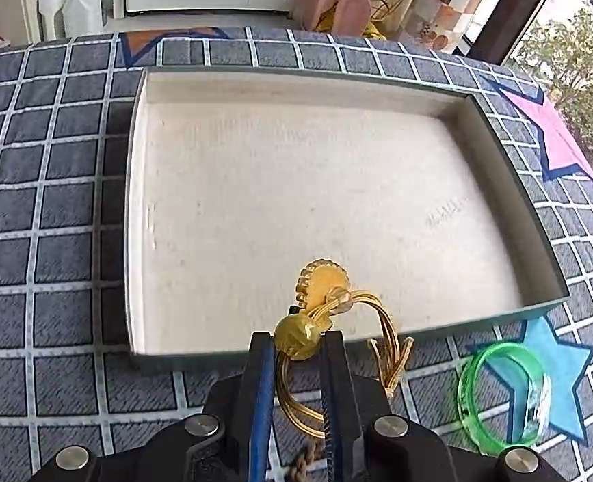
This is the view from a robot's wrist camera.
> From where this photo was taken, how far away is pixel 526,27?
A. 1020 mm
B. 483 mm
A.
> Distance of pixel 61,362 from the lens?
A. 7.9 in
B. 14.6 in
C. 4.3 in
A.
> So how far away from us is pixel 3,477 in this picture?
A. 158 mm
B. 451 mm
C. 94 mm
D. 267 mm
A.
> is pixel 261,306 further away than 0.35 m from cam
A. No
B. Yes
A.
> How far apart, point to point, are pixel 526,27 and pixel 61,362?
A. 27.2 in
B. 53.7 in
B.
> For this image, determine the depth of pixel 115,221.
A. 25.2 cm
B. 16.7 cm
A.
